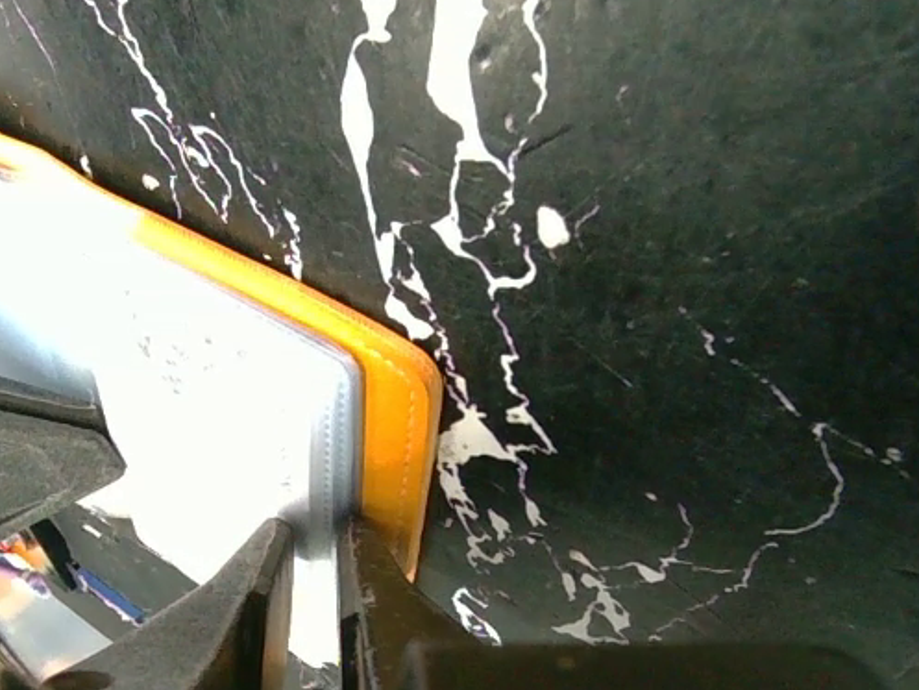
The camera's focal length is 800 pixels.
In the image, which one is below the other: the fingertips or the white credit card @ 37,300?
the fingertips
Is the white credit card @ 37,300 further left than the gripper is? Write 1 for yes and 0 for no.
1
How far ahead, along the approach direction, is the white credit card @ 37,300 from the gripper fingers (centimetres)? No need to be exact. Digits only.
4
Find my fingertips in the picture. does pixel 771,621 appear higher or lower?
lower
